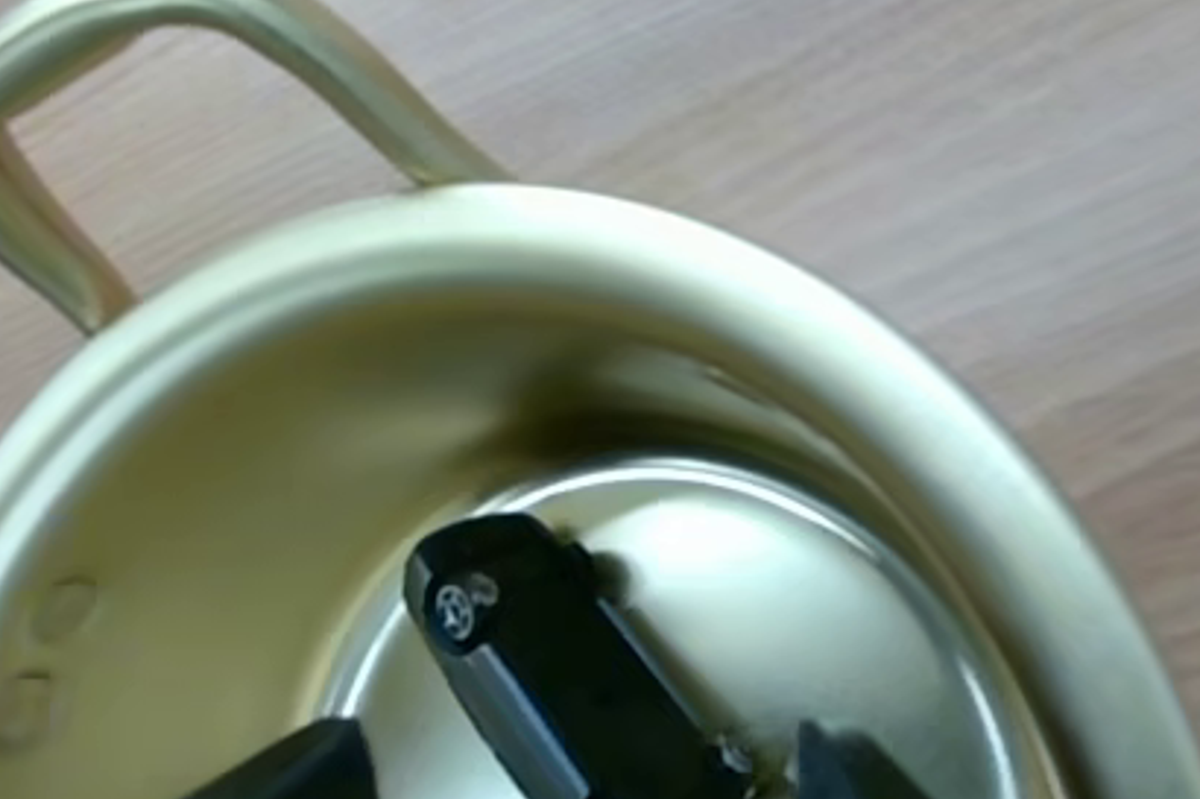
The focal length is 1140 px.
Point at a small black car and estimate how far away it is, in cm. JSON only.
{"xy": [575, 709], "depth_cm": 15.2}
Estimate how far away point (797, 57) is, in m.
0.188
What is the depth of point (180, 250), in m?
0.231
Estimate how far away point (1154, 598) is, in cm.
16.1
